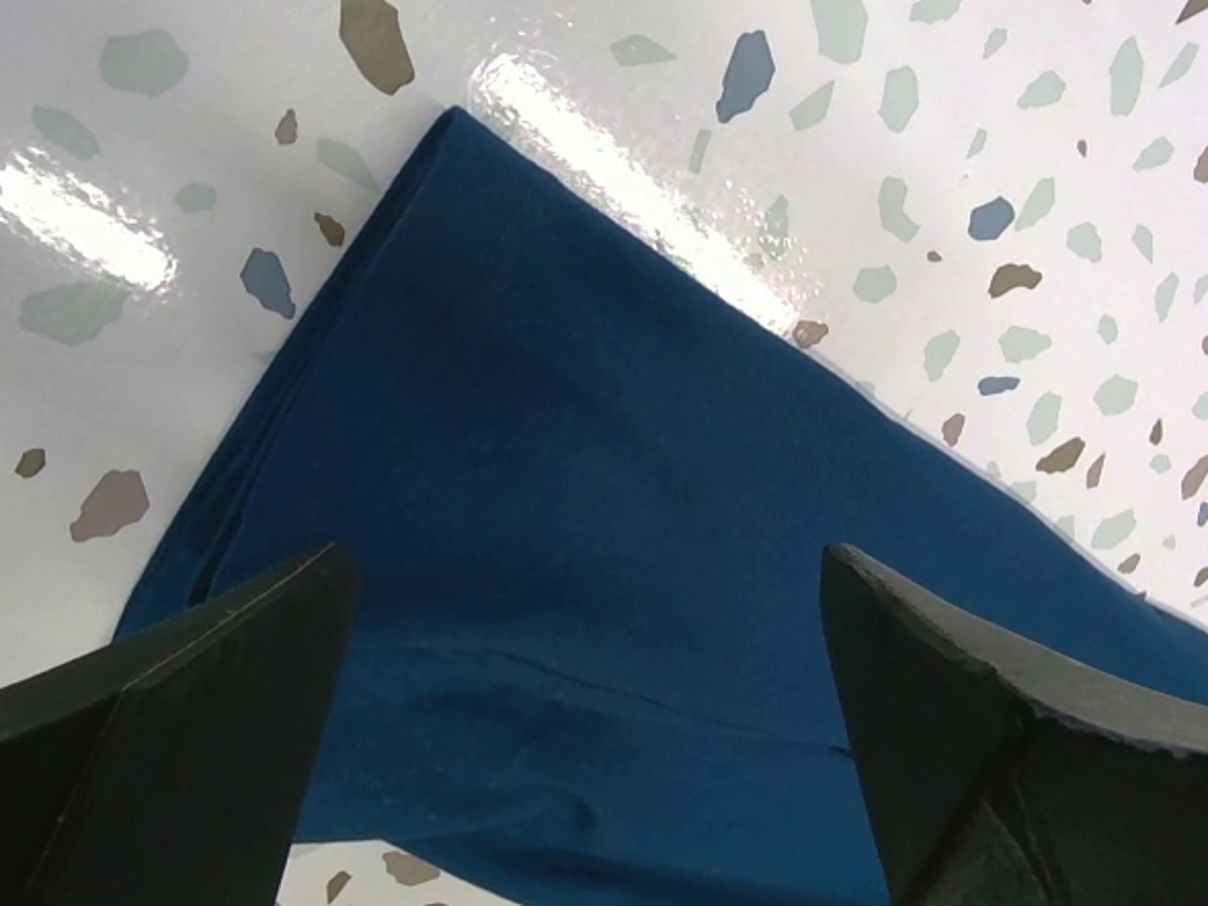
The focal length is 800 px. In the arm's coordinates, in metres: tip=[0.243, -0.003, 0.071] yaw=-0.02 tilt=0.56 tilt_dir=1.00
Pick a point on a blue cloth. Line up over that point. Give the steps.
Blue cloth: pixel (585, 480)
Where the gripper would land: (519, 439)
Error right in the image: about 0.017 m
Error up in the image: about -0.014 m
Image right, in the arm's axes = (cos(yaw), sin(yaw)) = (cos(-0.02), sin(-0.02)) = (1.000, -0.020)
Image up, in the arm's axes = (-sin(yaw), cos(yaw)) = (0.020, 1.000)
Move = error right * image right + error up * image up = 0.017 * (1.000, -0.020) + (-0.014) * (0.020, 1.000) = (0.017, -0.014) m
New position = tip + move = (0.243, -0.003) + (0.017, -0.014) = (0.260, -0.017) m
Distance to move = sqrt(0.017^2 + (-0.014)^2) = 0.022 m
Lined up already (within 0.02 m)? 0.022 >= 0.02, so no
